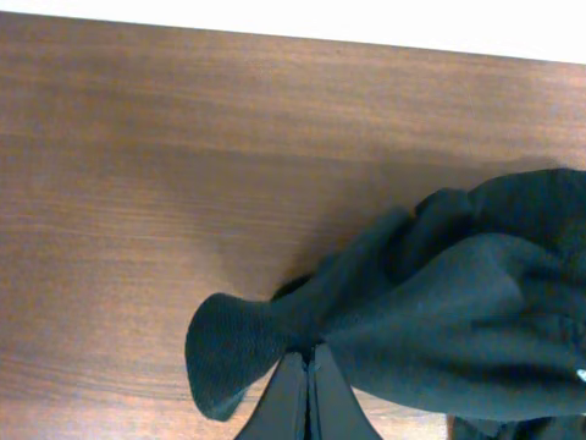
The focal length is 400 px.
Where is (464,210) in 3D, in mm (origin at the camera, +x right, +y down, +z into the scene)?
(182, -10, 411)

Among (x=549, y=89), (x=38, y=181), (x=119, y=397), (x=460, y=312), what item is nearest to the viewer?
(x=460, y=312)

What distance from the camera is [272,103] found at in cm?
46.1

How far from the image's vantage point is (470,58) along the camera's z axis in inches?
18.70

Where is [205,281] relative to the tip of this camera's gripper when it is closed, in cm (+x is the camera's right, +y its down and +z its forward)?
(-9.6, 3.2, 33.1)

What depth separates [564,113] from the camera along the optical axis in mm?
466

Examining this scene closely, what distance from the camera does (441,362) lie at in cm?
36.0

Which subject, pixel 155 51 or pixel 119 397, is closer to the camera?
pixel 119 397

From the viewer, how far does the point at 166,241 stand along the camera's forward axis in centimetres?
43.3

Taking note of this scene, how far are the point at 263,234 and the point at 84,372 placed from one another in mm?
228

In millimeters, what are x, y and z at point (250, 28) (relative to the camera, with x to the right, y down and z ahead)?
(-49, -226, 469)

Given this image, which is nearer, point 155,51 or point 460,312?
point 460,312

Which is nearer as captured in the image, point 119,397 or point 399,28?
point 119,397

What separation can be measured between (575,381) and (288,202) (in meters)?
0.342

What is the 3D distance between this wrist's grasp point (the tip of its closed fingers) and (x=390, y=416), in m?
0.369

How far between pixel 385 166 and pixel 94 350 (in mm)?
367

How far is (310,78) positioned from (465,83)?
189 millimetres

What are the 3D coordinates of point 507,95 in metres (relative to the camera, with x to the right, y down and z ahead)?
(0.261, -0.151, 0.468)

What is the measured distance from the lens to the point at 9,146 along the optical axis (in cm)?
44.6

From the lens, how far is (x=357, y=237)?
1.423ft

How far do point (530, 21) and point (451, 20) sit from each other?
0.085 metres

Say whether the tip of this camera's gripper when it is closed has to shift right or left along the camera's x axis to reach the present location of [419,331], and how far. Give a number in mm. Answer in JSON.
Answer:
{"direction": "right", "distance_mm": 115}

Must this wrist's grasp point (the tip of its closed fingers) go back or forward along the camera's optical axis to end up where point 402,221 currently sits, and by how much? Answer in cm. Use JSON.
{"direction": "forward", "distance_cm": 32.8}

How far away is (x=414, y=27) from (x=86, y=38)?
1.244ft

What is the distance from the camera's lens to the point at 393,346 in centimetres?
36.2

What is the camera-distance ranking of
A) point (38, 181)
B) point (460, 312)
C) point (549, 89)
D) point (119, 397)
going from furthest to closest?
point (549, 89) > point (38, 181) > point (119, 397) > point (460, 312)

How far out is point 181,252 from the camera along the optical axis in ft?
1.414
